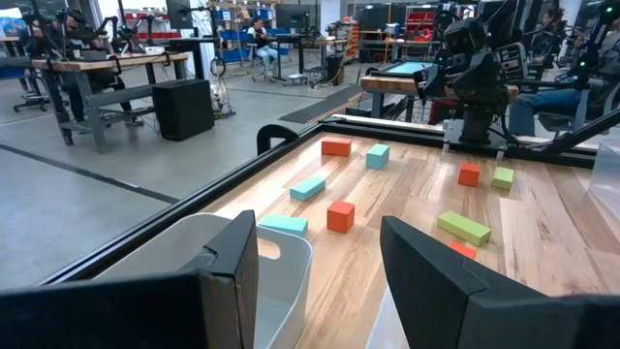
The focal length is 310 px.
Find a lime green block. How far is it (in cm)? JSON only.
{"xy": [468, 229], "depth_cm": 40.1}
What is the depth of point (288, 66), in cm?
559.5
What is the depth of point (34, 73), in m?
4.284
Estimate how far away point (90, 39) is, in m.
2.925
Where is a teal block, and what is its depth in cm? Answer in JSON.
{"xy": [311, 185], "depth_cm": 51.1}
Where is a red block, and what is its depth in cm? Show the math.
Pixel: (341, 211)
Edges: (341, 202), (341, 232)
Size in the image = 232 - 202 = 30 px
Actual size ≈ 4.0 cm
Depth = focal length * actual size / size in the image = 310 * 4.0 / 30 = 41.3 cm
